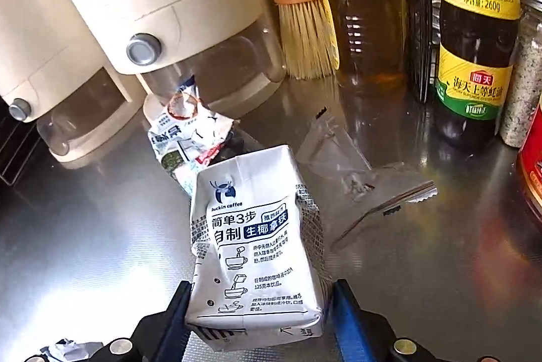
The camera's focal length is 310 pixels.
Operator: Tell me if the white coffee carton would slide into a 0.03 m opening without touching the sides. (Y/N)
Robot: N
Operator: How far back from the lens is the torn snack wrapper, in metres?
Robot: 0.215 m
Operator: The white coffee carton is how far from the camera, in metres?
Robot: 0.118 m
